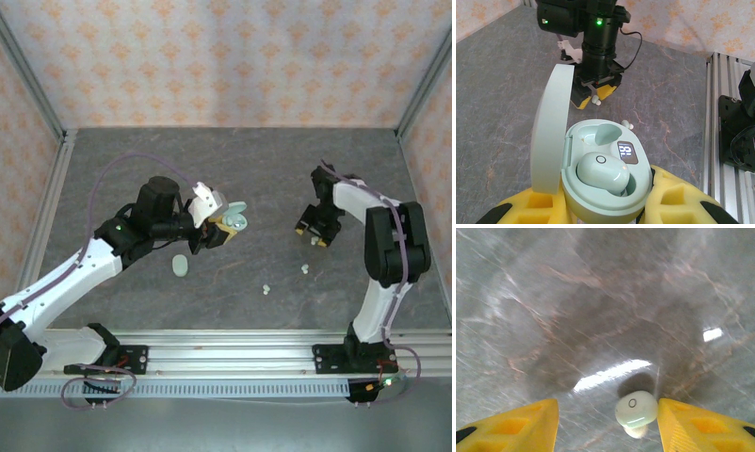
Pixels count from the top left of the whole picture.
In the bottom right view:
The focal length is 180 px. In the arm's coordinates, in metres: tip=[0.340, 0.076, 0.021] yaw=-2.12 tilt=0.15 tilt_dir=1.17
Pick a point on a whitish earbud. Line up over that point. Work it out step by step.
Whitish earbud: pixel (636, 411)
Where the gripper would land: (609, 399)
Error right in the picture ≈ 0.013 m
Error up in the picture ≈ 0.003 m
Picture right, in the arm's axes = (cos(yaw), sin(yaw)) = (cos(-2.12), sin(-2.12)) = (-0.522, -0.853)
Picture up, in the arm's axes = (-sin(yaw), cos(yaw)) = (0.853, -0.522)
Move = error right * picture right + error up * picture up = 0.013 * (-0.522, -0.853) + 0.003 * (0.853, -0.522) = (-0.004, -0.013) m
New position = tip + move = (0.340, 0.076) + (-0.004, -0.013) = (0.336, 0.063) m
Distance to move = sqrt((-0.004)^2 + (-0.013)^2) = 0.014 m
Already lined up (within 0.02 m)? 0.014 < 0.02, so yes
